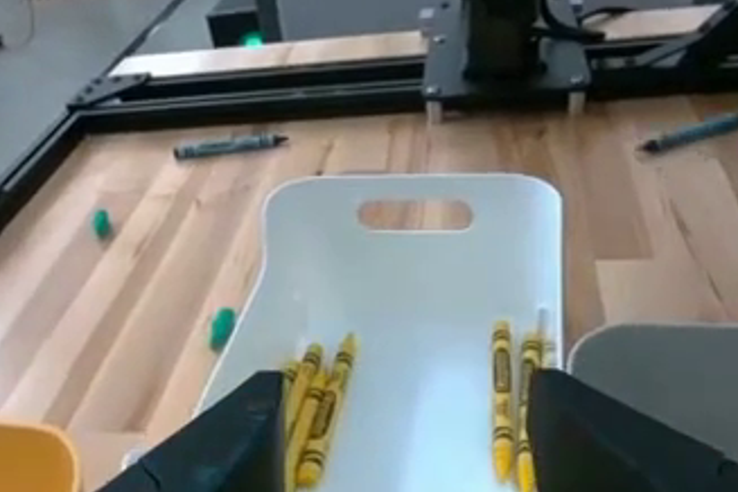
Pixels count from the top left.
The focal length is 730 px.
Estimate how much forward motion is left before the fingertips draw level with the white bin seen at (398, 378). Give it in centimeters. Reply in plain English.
Projected onto the approach axis, the distance from the fingertips to the white bin seen at (398, 378) comes to 22.8 cm.
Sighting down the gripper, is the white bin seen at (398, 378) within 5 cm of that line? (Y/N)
N
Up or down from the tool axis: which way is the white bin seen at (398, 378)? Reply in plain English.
In gripper coordinates, the vertical direction toward the white bin seen at (398, 378) is down.
